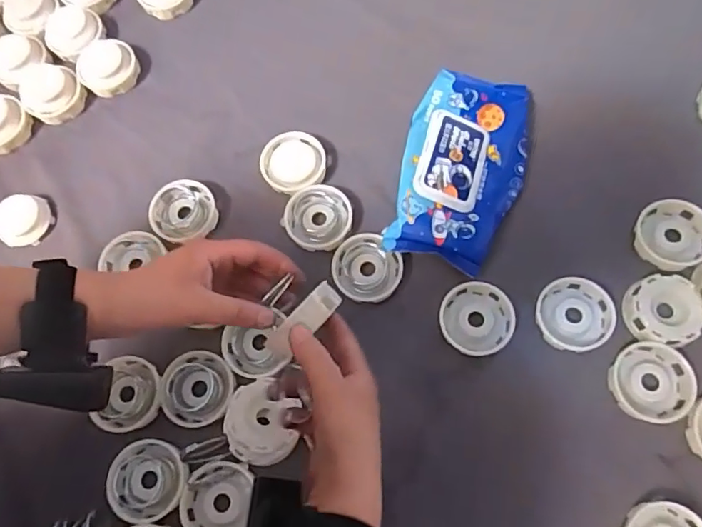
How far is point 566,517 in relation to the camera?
40.9 cm

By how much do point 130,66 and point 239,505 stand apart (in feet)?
1.457

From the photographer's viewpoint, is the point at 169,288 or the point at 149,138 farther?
the point at 149,138

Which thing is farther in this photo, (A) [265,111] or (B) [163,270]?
(A) [265,111]

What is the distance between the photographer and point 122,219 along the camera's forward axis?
510 millimetres

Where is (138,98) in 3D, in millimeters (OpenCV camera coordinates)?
(-223, -174, 559)

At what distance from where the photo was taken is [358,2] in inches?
23.37

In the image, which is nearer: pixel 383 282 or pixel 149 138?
pixel 383 282

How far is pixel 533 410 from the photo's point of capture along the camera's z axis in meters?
0.438

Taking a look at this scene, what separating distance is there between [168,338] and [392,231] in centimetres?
22.0

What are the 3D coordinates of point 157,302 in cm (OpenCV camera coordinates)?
(-12.4, 2.5, 34.0)

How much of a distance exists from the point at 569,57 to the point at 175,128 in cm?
42.5

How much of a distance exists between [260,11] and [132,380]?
42.2cm

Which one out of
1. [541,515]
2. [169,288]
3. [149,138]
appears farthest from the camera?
[149,138]

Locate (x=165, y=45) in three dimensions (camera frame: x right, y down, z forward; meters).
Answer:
(-0.204, -0.240, 0.585)

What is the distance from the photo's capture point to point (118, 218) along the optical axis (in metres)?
0.511

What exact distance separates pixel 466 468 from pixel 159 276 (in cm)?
28.7

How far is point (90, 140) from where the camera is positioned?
1.812ft

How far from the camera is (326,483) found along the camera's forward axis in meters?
0.308

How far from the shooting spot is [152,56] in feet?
1.891

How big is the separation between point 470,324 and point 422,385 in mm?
68

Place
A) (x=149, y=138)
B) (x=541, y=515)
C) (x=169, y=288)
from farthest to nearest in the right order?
(x=149, y=138) > (x=541, y=515) > (x=169, y=288)

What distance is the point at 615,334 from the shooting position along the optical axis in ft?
1.428
